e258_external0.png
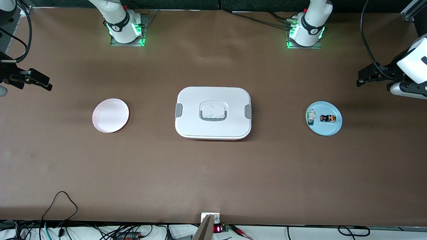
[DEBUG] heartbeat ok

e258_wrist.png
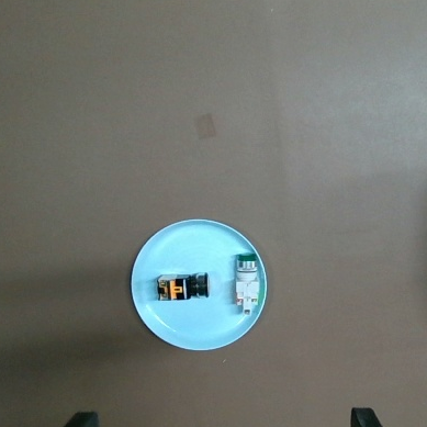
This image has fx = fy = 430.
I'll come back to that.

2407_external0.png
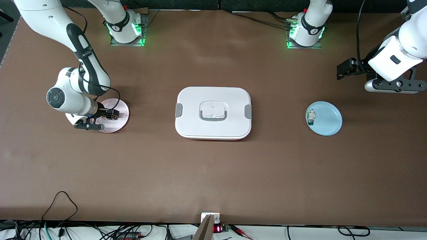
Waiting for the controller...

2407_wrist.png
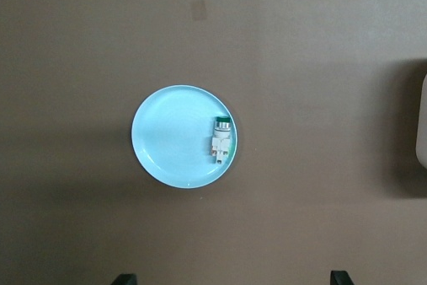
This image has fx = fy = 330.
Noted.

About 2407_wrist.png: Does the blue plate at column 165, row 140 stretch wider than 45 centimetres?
No
